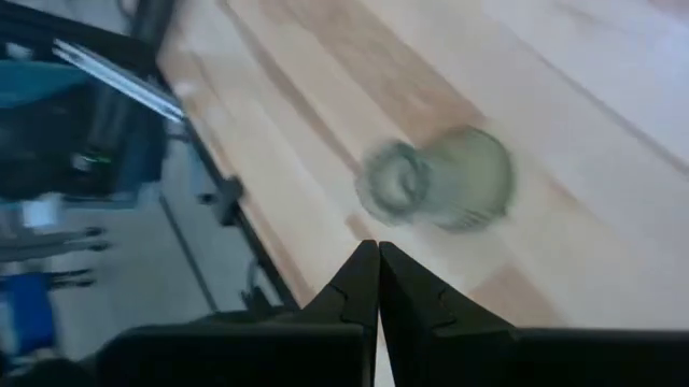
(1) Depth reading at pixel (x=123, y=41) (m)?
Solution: About 0.461 meters.
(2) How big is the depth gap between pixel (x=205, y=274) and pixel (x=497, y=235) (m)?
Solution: About 1.799 meters.
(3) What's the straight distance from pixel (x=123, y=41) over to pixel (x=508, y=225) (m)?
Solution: About 0.518 meters.
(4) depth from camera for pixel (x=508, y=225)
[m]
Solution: About 0.216 meters.
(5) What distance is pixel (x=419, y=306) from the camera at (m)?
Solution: About 0.063 meters.
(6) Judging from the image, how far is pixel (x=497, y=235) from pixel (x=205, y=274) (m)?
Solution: About 2.065 meters.
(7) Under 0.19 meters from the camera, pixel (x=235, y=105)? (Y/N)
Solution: N.
